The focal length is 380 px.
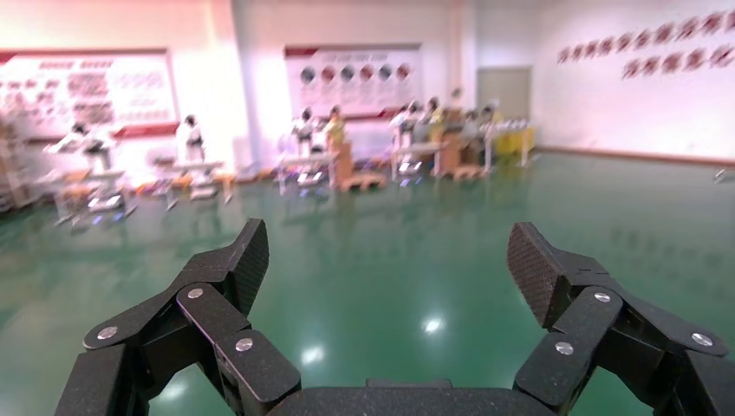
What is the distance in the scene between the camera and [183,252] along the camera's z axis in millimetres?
4775
